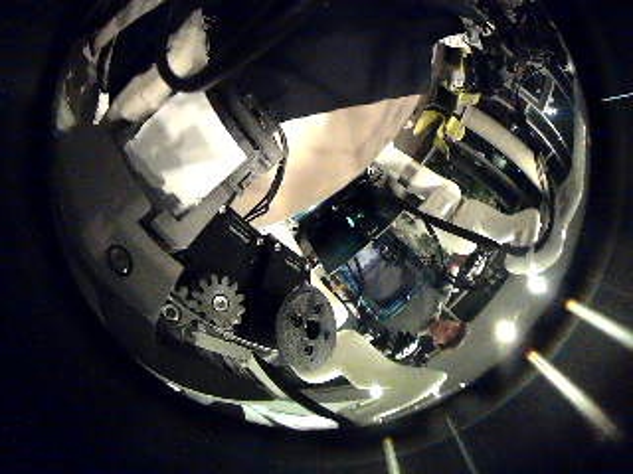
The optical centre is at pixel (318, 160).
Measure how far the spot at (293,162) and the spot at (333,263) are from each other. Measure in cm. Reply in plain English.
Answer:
Approximately 36.0 cm.
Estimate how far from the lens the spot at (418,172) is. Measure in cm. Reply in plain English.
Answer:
That's 40.7 cm.
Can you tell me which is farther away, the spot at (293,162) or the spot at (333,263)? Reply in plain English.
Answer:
The spot at (333,263) is further.
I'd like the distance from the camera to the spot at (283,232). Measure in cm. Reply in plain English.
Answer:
That's 37.4 cm.
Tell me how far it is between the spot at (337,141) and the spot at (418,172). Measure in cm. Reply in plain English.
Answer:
About 31.0 cm apart.
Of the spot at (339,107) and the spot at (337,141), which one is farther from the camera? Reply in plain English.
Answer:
The spot at (337,141), by depth.
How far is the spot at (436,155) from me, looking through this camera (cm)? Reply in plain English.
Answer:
Approximately 338.0 cm.
